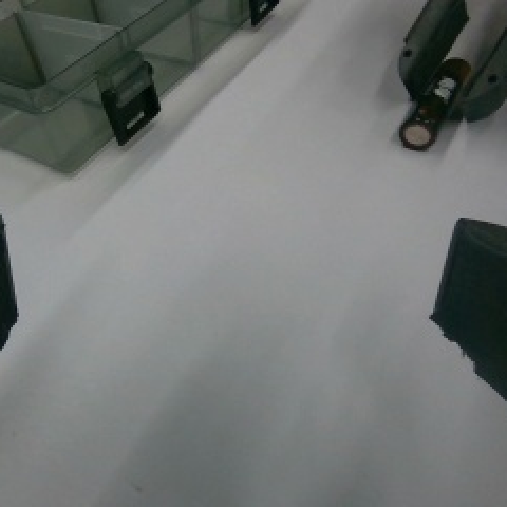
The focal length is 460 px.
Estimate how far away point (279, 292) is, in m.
0.147
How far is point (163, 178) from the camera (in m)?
0.188
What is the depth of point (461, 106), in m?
0.195
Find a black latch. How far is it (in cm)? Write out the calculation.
Position in the image: (132, 102)
Edges: (118, 62), (142, 127)
Apparent span = sqrt((142 - 118)^2 + (127 - 62)^2) = 69 px
True span: about 3.0 cm
Depth = focal length * true span / apparent span = 460 * 3.0 / 69 = 20.0 cm
